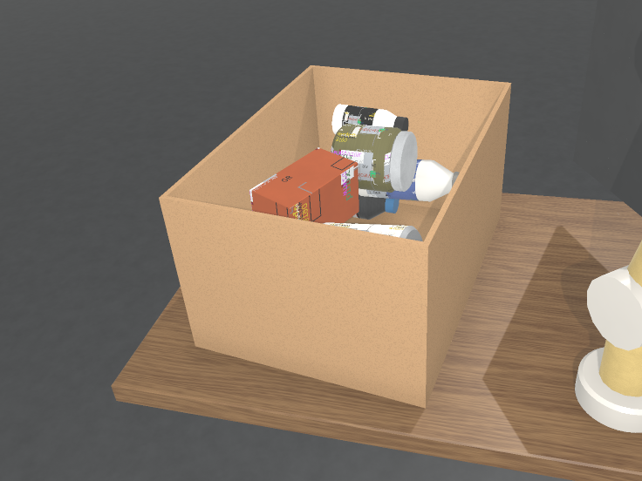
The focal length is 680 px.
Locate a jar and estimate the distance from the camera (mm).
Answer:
[379,155], 873 mm

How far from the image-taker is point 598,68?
0.901m

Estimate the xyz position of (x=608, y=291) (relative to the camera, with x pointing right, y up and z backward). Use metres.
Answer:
(0.275, -0.049, -0.649)

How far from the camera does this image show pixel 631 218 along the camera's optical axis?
1.019 metres

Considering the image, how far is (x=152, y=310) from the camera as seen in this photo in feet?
7.517

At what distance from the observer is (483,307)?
2.891 feet

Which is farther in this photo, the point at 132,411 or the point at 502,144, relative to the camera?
the point at 132,411

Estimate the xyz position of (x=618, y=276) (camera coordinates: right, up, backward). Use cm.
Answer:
(27.9, -3.4, -63.6)

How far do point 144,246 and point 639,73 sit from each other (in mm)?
2092

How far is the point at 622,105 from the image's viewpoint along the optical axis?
869mm

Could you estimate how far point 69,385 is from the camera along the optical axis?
203.5 centimetres

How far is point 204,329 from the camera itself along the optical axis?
0.836 metres

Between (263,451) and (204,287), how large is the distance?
1.110 m

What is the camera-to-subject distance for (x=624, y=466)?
0.673 metres

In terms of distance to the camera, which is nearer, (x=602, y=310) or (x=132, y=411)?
(x=602, y=310)

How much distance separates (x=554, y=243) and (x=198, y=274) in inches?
20.44

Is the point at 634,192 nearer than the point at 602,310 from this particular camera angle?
No

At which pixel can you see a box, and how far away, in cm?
[311, 189], 81.6 cm

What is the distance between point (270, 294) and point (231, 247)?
0.224ft
